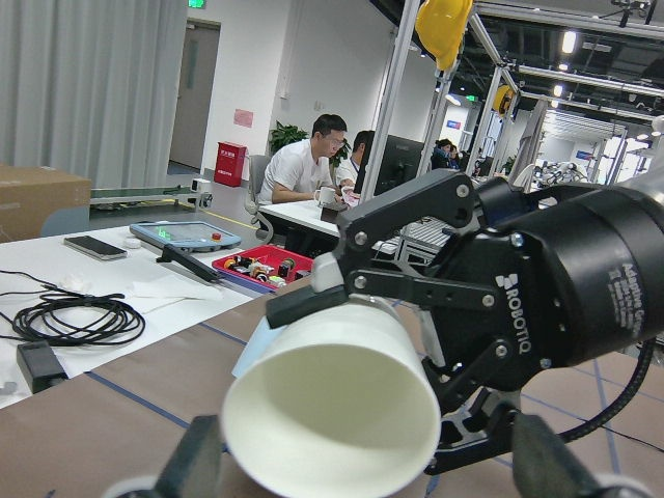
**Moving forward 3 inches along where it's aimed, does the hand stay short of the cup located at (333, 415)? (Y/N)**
N

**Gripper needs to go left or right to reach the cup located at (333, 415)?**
Left

